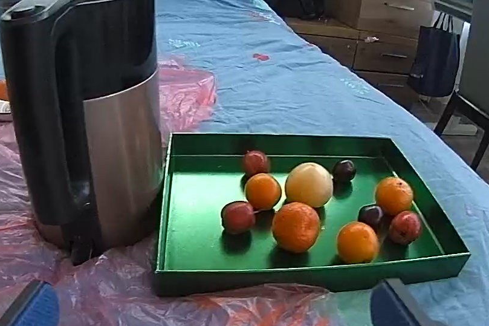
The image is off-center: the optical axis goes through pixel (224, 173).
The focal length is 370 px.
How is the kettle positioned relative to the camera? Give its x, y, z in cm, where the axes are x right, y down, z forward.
[-9.1, -8.0, 23.2]

